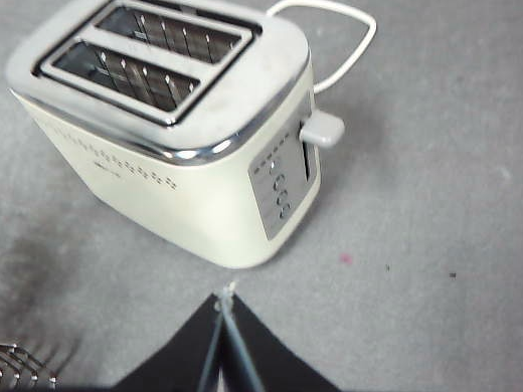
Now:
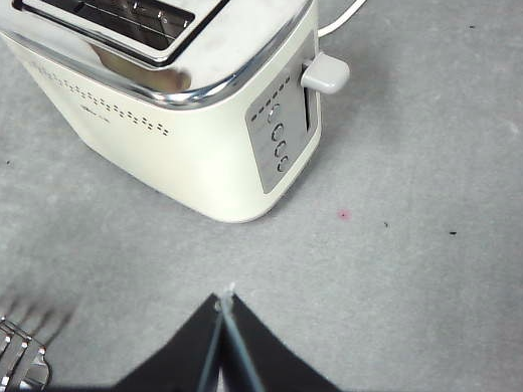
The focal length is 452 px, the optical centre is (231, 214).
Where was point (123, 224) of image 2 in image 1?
[131, 273]
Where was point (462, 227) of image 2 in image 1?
[461, 269]
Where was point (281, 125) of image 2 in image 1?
[281, 176]
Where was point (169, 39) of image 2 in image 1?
[176, 101]
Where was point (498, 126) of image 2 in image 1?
[490, 171]
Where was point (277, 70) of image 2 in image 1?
[276, 127]
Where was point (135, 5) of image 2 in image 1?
[144, 71]
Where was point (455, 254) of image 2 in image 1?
[456, 296]
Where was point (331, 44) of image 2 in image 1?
[327, 100]
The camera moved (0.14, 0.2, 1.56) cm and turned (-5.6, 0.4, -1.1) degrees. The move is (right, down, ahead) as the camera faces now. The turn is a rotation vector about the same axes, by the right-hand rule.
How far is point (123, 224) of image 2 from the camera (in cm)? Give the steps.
Match in image 1: (131, 273)
Lens distortion: small
With the camera's turn undone = (131, 273) rotated by (5.6, -0.4, 1.1) degrees = (128, 227)
Parallax in x = 128 - 123 = 5 px, too small to triangulate
Depth by eye: about 45.5 cm
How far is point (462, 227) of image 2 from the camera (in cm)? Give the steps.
Match in image 1: (461, 269)
Lens distortion: small
With the camera's turn undone = (461, 269) rotated by (5.6, -0.4, 1.1) degrees = (455, 229)
Parallax in x = 455 - 462 = -7 px, too small to triangulate
Depth by eye: about 38.7 cm
